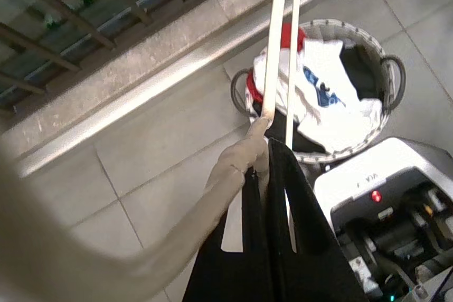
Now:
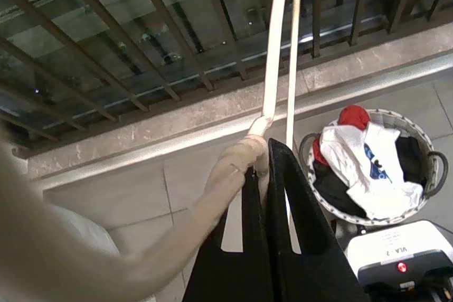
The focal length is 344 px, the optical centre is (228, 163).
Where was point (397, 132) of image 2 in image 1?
[339, 44]
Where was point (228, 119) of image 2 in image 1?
[144, 77]
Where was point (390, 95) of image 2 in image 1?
[326, 3]
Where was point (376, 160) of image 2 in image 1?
[321, 83]
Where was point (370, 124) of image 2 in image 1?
[307, 41]
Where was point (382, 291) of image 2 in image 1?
[360, 225]
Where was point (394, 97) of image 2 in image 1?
[331, 5]
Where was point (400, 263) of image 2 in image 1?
[373, 192]
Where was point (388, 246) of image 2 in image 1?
[357, 177]
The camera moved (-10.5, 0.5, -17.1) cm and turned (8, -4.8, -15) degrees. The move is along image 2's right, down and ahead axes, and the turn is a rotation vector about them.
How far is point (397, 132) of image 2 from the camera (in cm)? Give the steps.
In image 1: (339, 44)
Lens distortion: small
Corrected for the turn = (339, 44) rotated by (-8, 4.8, 15) degrees = (389, 128)
Shift in x = 389 - 397 = -8 px, too small to triangulate
Depth ≈ 100.4 cm
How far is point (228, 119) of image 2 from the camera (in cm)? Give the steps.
In image 1: (144, 77)
Lens distortion: small
Corrected for the turn = (144, 77) rotated by (-8, 4.8, 15) degrees = (193, 113)
Shift in x = 193 - 228 = -35 px
Pixels from centre = 193 - 228 = -35 px
Depth = (focal length * move right - pixels from centre * move ahead) / shift = (344 * (-10.5) - (-35) * (-17.1)) / (-35) = (-3612 - 598.5) / (-35) = -4210.5 / (-35) = 120.3 cm
